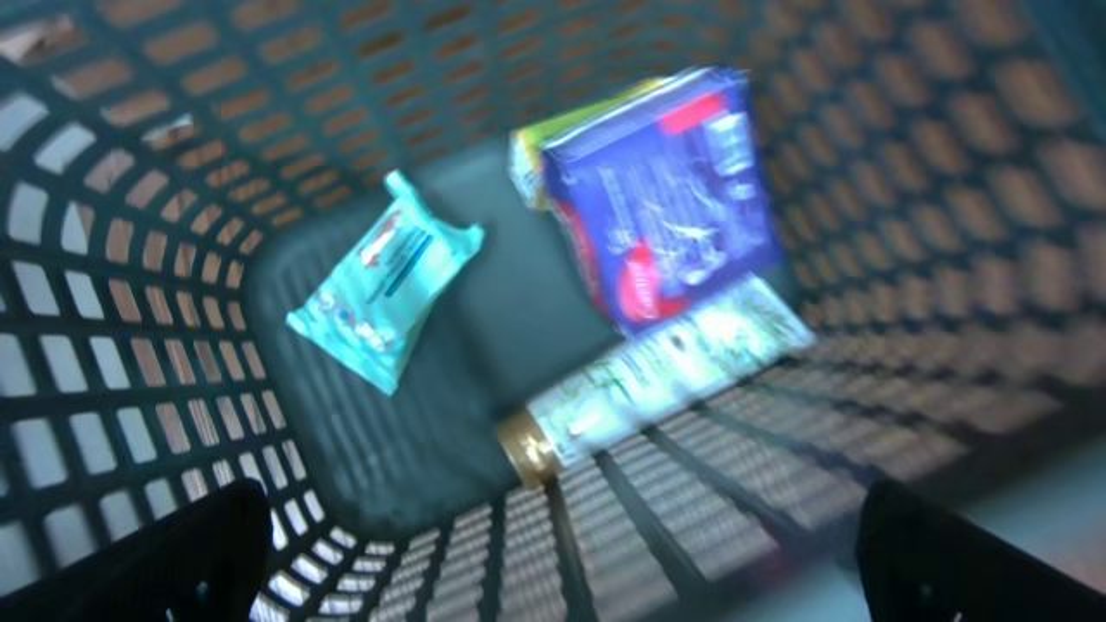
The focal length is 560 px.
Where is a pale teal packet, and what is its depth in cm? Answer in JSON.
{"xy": [363, 313], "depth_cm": 37.1}
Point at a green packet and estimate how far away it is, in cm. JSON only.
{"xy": [527, 139], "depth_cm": 36.3}
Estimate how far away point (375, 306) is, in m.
0.37
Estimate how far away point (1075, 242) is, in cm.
21.2
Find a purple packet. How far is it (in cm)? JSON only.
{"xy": [659, 192], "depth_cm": 32.1}
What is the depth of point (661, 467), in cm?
28.9
